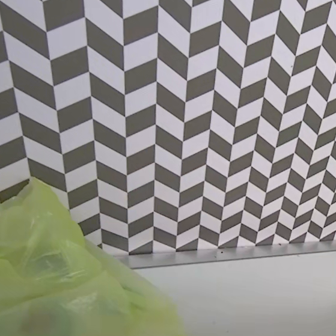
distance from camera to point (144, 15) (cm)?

Roughly 39.1 centimeters.

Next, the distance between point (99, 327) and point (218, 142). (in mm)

Roughly 202 millimeters.

